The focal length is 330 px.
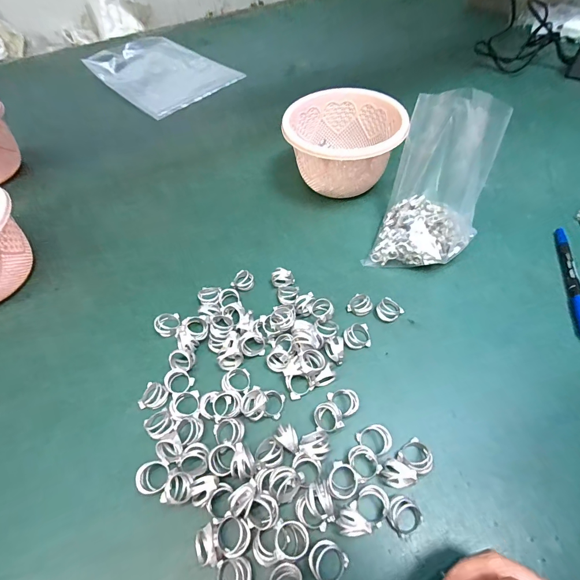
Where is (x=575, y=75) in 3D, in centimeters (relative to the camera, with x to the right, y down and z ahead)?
(49.9, -37.5, 57.0)

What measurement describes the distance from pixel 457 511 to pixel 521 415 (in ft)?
0.328

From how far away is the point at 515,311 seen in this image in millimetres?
330

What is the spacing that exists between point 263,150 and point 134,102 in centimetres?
30.4

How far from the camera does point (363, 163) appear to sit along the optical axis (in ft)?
1.236

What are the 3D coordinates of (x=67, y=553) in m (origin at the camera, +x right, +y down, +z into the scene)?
(-0.166, 0.196, 0.243)

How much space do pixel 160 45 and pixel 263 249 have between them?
66.4 centimetres

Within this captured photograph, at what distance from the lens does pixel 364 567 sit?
0.222 metres

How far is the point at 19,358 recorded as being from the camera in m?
0.333

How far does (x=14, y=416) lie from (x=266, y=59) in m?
0.761

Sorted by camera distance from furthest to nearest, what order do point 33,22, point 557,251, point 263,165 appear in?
point 33,22
point 263,165
point 557,251

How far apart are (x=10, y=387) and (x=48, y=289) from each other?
114mm

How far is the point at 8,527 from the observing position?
0.257 metres

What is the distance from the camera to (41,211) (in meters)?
0.461

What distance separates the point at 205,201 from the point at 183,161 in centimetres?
10.6

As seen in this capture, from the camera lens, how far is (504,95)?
0.548 meters

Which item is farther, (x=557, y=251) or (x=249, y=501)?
(x=557, y=251)

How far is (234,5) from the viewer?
1.542 m

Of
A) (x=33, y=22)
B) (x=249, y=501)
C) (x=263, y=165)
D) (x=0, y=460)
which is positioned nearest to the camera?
(x=249, y=501)

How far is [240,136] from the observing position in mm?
550

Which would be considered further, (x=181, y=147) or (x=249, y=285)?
(x=181, y=147)

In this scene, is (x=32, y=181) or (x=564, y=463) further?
(x=32, y=181)

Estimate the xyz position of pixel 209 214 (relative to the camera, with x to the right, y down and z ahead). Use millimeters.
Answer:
(-109, -102, 443)
